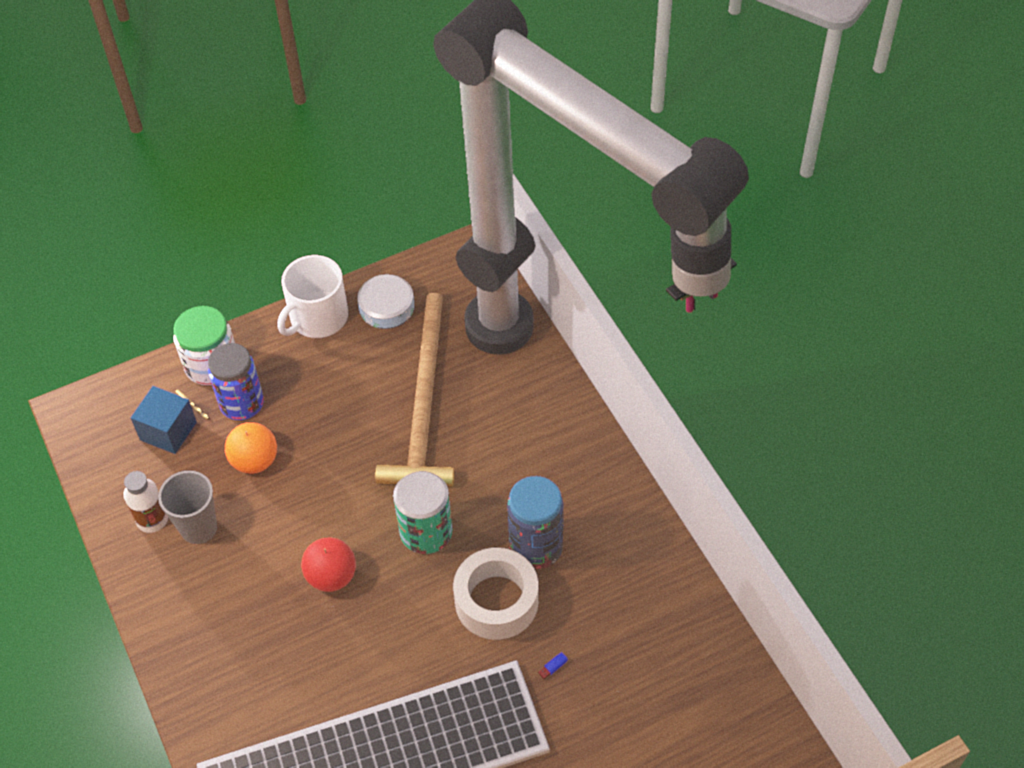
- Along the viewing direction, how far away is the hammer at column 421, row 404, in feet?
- 7.4ft
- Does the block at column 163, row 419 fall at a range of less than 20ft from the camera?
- yes
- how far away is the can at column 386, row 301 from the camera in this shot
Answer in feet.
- 7.7ft
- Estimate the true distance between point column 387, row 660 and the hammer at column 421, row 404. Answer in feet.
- 1.3ft
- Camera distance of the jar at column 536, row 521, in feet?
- 6.6ft
